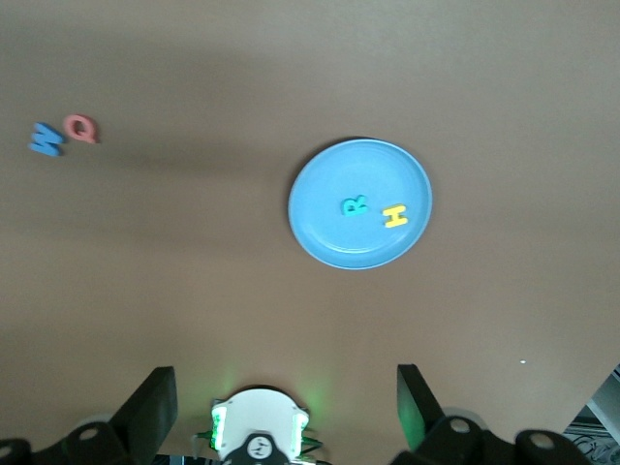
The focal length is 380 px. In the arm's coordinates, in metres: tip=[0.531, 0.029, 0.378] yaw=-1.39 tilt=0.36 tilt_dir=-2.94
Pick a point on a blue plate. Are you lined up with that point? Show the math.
Blue plate: at (360, 201)
Where the gripper would land: (297, 147)
Error right in the picture ~ 0.087 m
Error up in the picture ~ -0.075 m
Picture right, in the arm's axes = (cos(yaw), sin(yaw)) = (cos(-1.39), sin(-1.39)) = (0.180, -0.984)
Picture up, in the arm's axes = (-sin(yaw), cos(yaw)) = (0.984, 0.180)
Move = error right * picture right + error up * picture up = 0.087 * (0.180, -0.984) + (-0.075) * (0.984, 0.180) = (-0.058, -0.099) m
Goal = tip + move = (0.531, 0.029) + (-0.058, -0.099) = (0.473, -0.070) m
Distance to move = sqrt((-0.058)**2 + (-0.099)**2) = 0.115 m
Lined up (within 0.02 m)? 0.115 >= 0.02, so no
